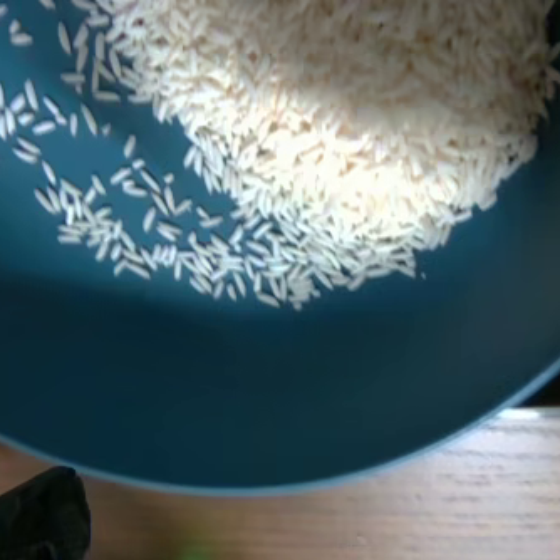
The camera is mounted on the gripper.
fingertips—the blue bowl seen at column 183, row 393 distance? ~3 in
